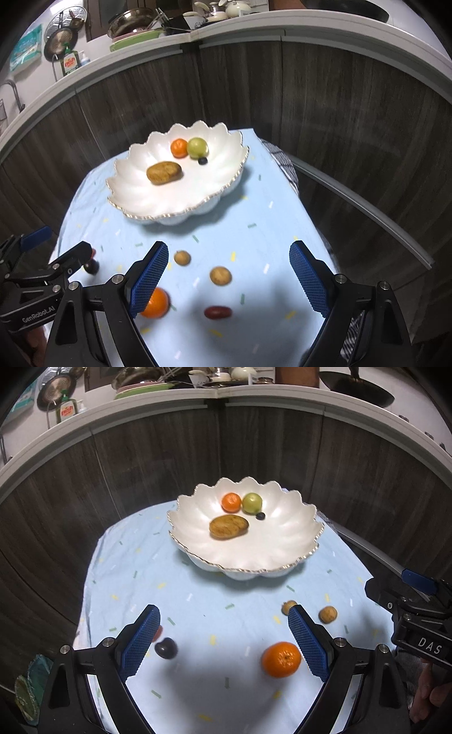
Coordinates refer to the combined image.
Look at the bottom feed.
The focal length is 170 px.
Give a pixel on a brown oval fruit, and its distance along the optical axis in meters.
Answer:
[228, 526], 0.317 meters

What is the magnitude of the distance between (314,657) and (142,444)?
22.32 inches

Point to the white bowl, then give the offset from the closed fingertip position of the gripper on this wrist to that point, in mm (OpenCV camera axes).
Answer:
(294, 536), offset (141, -79, 198)

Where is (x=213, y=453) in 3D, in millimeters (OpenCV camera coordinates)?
(-41, -414, 591)

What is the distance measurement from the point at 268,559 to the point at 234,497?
0.167 meters

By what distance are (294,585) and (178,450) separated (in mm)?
528

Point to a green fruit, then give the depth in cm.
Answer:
(252,503), 36.6 cm

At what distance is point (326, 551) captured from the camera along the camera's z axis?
31.4 cm

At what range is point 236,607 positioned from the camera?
0.252 metres

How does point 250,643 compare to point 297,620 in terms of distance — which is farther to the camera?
point 250,643

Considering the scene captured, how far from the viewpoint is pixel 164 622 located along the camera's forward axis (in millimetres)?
236

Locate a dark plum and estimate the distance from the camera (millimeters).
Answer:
(166, 648), 191 millimeters

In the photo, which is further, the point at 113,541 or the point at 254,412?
the point at 254,412

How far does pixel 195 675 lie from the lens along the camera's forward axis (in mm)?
183

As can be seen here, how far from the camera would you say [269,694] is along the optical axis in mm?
162

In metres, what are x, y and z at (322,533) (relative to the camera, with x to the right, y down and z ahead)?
(0.224, -0.057, 0.347)

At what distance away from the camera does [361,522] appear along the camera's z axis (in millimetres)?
384

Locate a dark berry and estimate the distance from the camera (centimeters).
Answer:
[259,515], 37.3 centimeters

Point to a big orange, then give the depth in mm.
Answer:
[281,659], 165 mm

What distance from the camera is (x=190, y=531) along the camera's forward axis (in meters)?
0.338

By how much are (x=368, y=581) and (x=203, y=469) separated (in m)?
0.647

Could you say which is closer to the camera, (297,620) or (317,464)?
(297,620)

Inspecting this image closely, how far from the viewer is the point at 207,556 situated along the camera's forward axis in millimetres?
307
